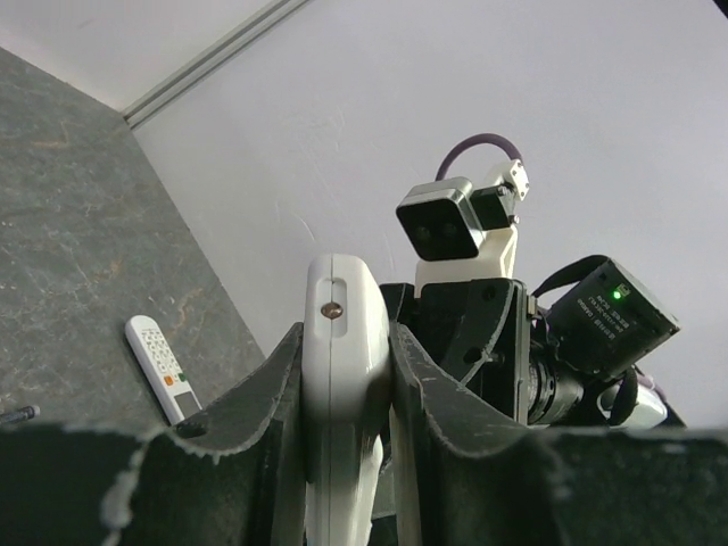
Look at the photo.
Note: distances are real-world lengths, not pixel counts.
Operator: How far apart, point to point, are the spot at x=294, y=135 and the spot at x=47, y=389? Write numbers in words.
Robot: sixty-two centimetres
Operator: I need to know which is nearer the camera, the spot at x=342, y=51 or the spot at x=342, y=477.
Robot: the spot at x=342, y=477
Operator: From where the camera sits, does the spot at x=606, y=340 lie nearer than the spot at x=47, y=389? (yes/no)
Robot: yes
Operator: In terms of depth, which comes first from the camera: the spot at x=294, y=135 or the spot at x=84, y=127?
Robot: the spot at x=84, y=127
Operator: Let me know the depth of the spot at x=363, y=487. Write numbers in words.
Robot: eleven centimetres
Operator: In the actual world, the spot at x=606, y=340 is how far from the spot at x=363, y=487? Write numbers in words.
Robot: twenty-one centimetres
